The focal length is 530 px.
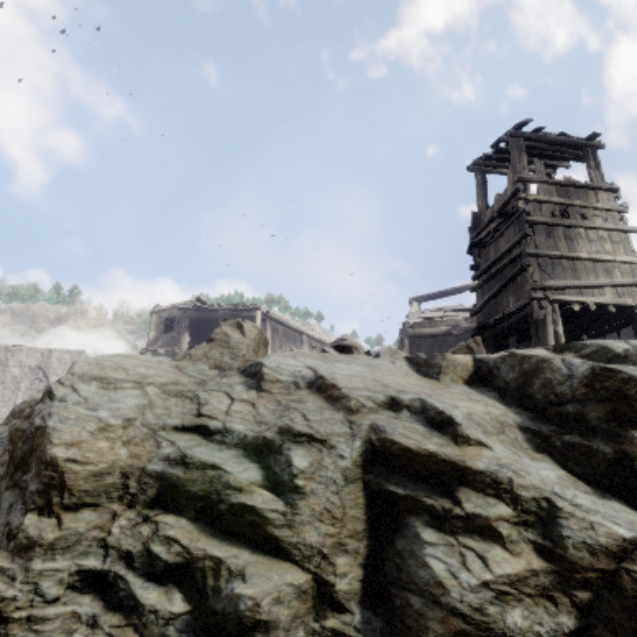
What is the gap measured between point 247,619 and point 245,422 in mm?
1741

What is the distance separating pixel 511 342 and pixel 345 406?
1758 cm

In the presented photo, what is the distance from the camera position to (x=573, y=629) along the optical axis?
438cm

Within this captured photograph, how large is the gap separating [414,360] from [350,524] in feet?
9.42

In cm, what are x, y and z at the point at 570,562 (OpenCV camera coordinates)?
(207, 198, 439)

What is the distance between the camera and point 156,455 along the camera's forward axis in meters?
5.03

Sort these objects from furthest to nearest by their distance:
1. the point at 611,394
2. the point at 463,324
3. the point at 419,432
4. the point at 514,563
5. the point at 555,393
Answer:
the point at 463,324 → the point at 555,393 → the point at 611,394 → the point at 419,432 → the point at 514,563

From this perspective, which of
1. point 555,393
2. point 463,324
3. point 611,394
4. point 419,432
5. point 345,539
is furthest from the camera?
point 463,324

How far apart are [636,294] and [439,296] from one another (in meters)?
15.6

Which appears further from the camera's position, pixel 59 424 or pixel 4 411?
pixel 4 411

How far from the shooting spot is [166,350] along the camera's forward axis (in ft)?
106

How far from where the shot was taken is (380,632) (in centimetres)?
434

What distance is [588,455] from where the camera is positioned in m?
5.28

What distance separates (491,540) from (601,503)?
1.22 meters

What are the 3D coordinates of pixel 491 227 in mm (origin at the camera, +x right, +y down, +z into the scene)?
(5456, -2871, 16202)

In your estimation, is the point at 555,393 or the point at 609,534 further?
the point at 555,393

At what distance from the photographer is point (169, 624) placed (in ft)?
13.9

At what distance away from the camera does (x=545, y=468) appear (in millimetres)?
5029

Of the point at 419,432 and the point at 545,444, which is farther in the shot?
the point at 545,444

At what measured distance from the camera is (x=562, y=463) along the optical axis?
5412 millimetres

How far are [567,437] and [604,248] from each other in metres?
11.3

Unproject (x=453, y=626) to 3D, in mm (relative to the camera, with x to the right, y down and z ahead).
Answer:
(1010, 2271, 4036)

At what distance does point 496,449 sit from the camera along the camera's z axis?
4941 millimetres
